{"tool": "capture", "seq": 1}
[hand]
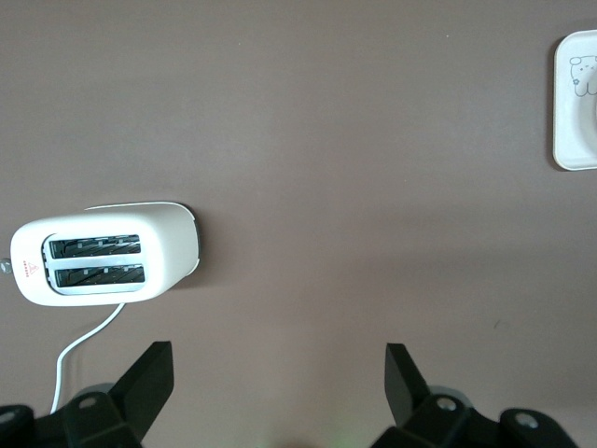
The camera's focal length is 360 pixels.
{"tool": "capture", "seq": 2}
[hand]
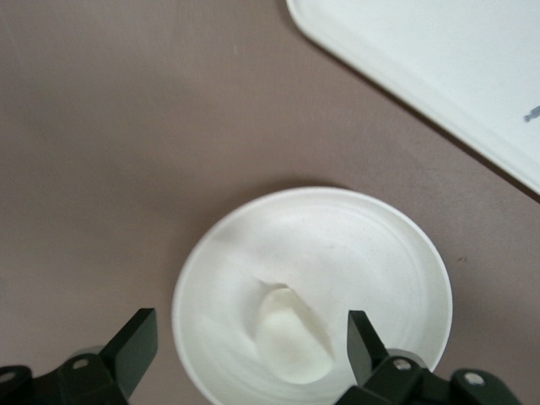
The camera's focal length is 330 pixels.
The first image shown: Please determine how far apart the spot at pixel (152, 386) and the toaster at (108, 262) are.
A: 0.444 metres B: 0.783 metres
A: 0.444 metres
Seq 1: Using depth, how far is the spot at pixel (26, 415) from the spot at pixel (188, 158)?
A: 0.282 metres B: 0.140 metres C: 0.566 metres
C: 0.566 metres
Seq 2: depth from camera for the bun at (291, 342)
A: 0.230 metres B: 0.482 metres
A: 0.230 metres
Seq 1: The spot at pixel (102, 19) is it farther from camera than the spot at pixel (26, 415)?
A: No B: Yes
B: Yes
